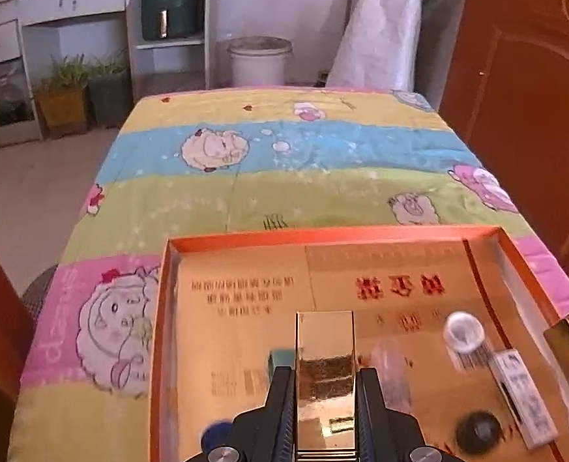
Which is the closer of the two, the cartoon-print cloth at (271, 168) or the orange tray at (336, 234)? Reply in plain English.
The orange tray is the nearer one.
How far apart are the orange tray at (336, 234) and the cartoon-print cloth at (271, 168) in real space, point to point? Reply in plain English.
approx 0.155 metres
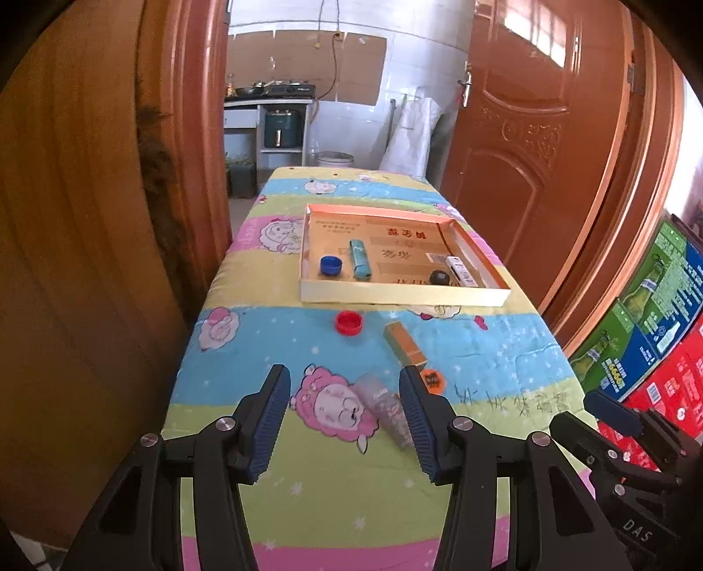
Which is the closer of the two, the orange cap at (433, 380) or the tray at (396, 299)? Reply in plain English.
The orange cap is the nearer one.
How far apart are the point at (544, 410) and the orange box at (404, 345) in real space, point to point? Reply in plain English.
approx 0.193 metres
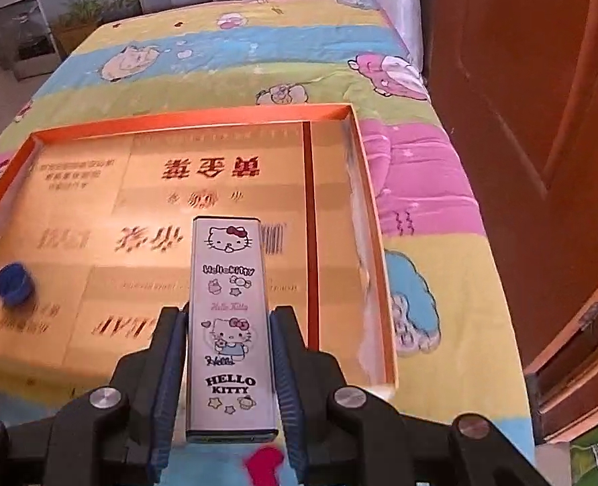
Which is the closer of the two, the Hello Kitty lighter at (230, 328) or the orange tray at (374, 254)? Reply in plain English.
The Hello Kitty lighter is the nearer one.
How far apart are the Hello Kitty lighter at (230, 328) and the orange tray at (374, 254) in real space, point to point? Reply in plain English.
approx 0.136 metres
